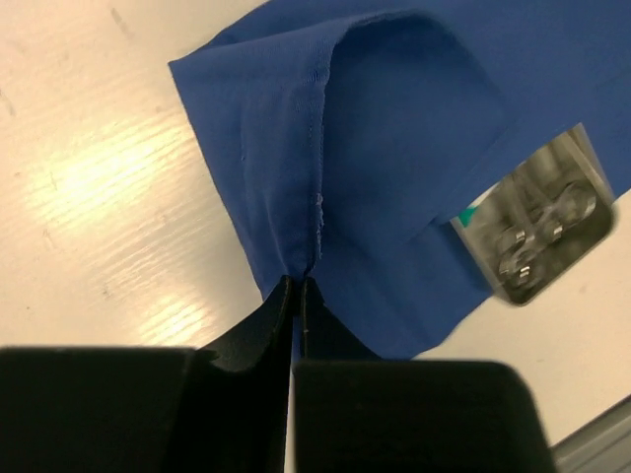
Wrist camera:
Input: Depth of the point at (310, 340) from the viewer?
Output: Approximately 8.5 centimetres
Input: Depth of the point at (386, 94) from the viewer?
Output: Approximately 18.9 centimetres
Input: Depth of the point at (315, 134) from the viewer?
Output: Approximately 14.1 centimetres
